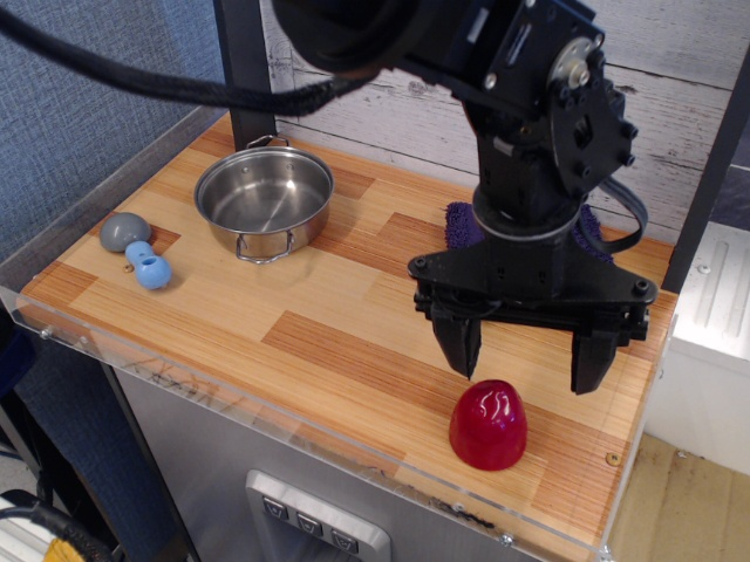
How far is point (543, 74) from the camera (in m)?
0.203
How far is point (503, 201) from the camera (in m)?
0.260
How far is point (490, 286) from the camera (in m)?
0.296
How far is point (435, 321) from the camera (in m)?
0.320
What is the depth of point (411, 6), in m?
0.153
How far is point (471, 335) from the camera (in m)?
0.340
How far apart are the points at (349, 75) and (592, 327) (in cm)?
17.8
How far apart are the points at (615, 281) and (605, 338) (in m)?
0.024
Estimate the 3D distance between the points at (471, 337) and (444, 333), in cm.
2.2
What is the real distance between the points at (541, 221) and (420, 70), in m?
0.093
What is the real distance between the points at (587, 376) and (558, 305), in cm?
4.8
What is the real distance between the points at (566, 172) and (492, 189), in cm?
3.4
